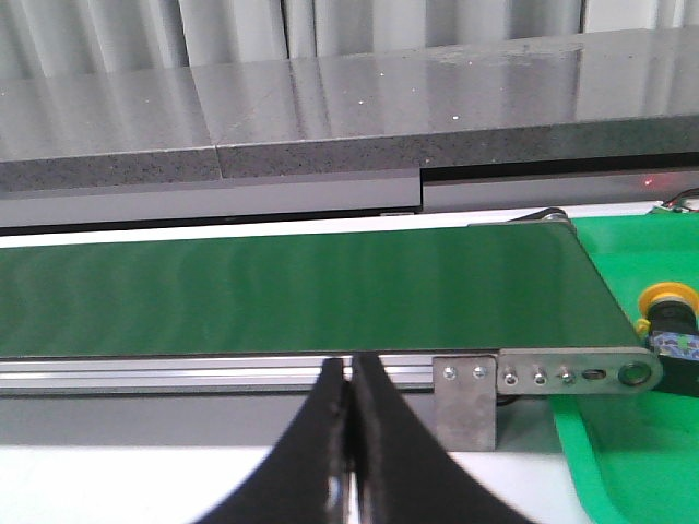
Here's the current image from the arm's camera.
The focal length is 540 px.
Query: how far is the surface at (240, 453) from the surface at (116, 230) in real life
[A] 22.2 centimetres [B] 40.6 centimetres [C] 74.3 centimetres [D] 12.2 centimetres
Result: B
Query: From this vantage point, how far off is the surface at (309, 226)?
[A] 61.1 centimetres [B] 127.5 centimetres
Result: A
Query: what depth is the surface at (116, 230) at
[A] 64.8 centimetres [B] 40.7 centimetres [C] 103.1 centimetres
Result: A
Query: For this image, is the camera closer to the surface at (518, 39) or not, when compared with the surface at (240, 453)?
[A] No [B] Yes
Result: A
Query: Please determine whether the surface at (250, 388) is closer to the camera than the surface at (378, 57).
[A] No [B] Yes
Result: B
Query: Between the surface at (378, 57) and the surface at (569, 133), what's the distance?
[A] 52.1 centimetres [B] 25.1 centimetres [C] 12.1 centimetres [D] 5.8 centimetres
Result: A
